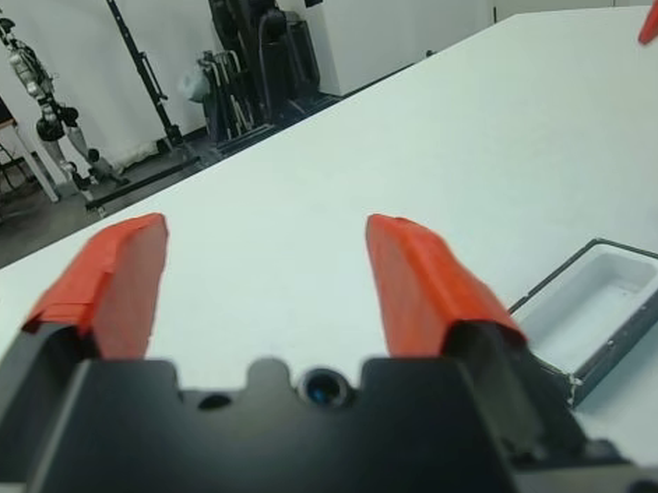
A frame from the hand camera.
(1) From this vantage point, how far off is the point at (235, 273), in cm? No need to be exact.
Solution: Approximately 38 cm.
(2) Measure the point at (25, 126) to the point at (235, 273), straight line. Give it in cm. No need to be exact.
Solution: Approximately 346 cm.
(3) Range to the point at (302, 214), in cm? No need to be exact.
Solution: Approximately 45 cm.
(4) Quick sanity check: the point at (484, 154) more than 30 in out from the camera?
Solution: No.
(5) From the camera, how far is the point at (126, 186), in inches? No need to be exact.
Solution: Approximately 114 in.
